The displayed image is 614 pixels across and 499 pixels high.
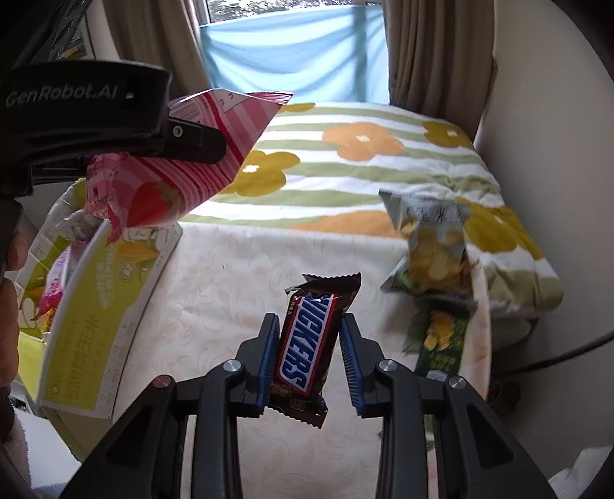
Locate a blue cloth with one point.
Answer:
[299,50]

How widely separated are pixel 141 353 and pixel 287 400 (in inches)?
9.22

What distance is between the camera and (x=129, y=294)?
0.221m

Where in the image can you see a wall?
[557, 154]

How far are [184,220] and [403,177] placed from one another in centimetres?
63.9

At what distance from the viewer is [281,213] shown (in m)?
0.562

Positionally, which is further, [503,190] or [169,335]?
[503,190]

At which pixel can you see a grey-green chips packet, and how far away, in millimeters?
[430,246], 199 millimeters

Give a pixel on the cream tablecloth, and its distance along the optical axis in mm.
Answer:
(230, 284), 263 mm

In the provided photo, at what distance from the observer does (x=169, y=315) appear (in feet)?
0.806

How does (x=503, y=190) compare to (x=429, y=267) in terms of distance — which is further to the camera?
(x=503, y=190)

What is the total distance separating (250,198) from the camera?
621mm

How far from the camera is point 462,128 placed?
0.884m

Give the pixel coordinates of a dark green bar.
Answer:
[441, 346]

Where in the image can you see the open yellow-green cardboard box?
[96, 307]

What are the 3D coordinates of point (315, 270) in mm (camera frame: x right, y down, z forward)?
(9, 9, 264)

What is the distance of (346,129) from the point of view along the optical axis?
78.4cm

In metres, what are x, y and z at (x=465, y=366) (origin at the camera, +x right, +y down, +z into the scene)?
(0.158, 0.105, 0.179)

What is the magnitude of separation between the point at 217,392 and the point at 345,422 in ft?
0.537

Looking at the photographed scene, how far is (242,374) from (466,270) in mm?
221

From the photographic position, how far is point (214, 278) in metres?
0.269

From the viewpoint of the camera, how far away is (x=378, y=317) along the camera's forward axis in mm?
225

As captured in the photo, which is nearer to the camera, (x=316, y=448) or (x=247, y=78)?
(x=316, y=448)
